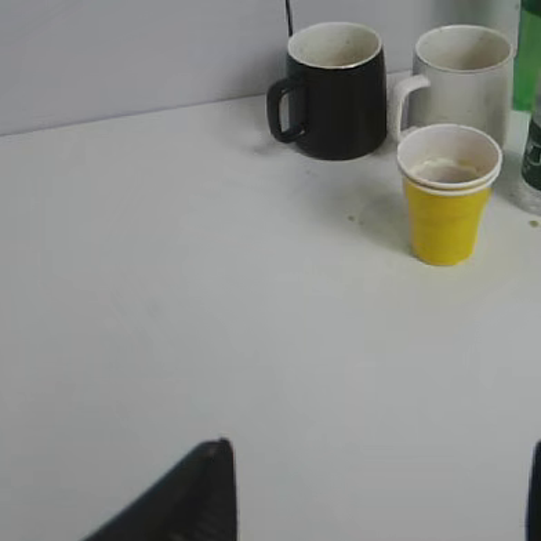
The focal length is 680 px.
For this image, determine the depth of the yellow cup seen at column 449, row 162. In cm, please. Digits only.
50.0
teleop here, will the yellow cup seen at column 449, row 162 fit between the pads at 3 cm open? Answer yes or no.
No.
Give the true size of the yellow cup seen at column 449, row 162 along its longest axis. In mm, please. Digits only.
100
